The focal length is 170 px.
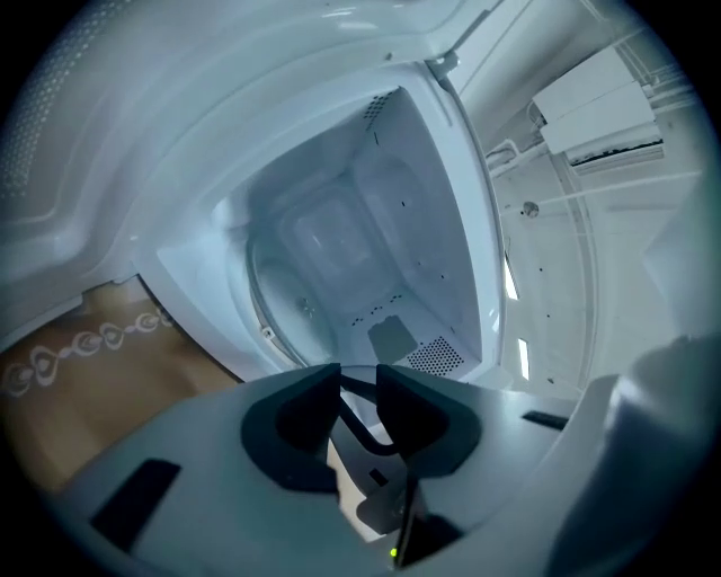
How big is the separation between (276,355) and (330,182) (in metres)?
0.287

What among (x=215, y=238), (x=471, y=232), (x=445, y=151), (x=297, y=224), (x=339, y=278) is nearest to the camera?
(x=445, y=151)

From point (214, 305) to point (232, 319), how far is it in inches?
0.67

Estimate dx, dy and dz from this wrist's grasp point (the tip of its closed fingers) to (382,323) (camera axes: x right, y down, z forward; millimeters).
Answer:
(36, 24, 219)

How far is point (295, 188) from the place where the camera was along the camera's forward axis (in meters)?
0.244

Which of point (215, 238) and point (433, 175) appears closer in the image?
point (433, 175)

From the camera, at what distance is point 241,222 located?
0.572 ft

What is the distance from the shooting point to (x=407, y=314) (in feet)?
1.036

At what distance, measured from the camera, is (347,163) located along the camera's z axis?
0.212m

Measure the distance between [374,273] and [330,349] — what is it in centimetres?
19.8

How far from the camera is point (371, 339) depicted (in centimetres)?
30.9

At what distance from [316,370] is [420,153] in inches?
5.64

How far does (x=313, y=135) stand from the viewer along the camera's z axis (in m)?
0.079

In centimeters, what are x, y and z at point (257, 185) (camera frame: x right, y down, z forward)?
(-11.1, -10.8, 15.1)

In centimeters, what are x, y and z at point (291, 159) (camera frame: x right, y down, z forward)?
(-6.9, -12.6, 14.1)

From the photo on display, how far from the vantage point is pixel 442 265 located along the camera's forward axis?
204 mm

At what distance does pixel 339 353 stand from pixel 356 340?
62mm

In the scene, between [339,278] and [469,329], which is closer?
[469,329]

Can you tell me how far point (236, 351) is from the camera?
101 millimetres

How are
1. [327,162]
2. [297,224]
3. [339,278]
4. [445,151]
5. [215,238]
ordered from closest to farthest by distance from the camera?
[445,151]
[215,238]
[327,162]
[297,224]
[339,278]

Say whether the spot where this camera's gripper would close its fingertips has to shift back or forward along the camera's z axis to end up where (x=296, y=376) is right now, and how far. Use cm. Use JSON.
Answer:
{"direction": "back", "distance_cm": 3.5}

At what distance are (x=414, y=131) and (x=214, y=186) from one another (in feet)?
0.377

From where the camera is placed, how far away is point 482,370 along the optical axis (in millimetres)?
182

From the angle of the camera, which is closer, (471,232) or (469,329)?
(471,232)

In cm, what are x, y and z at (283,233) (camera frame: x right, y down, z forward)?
(-15.0, -10.0, 30.7)

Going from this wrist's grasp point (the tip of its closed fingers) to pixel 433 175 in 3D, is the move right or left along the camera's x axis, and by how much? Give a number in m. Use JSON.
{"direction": "right", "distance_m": 0.038}

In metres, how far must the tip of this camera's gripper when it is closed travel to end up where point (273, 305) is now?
0.129
